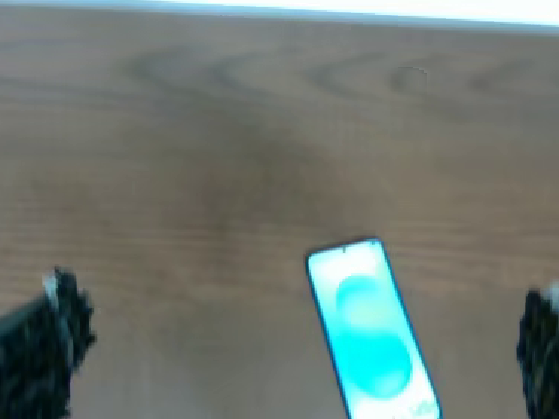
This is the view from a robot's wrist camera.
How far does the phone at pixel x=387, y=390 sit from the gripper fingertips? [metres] Around 0.336 m, I'd say.
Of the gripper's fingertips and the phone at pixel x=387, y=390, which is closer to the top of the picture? The gripper's fingertips are closer to the top edge than the phone at pixel x=387, y=390.
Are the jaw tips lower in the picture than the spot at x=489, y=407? No.
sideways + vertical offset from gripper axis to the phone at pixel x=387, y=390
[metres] It's 0.064 m right and 0.268 m down in the gripper's frame.
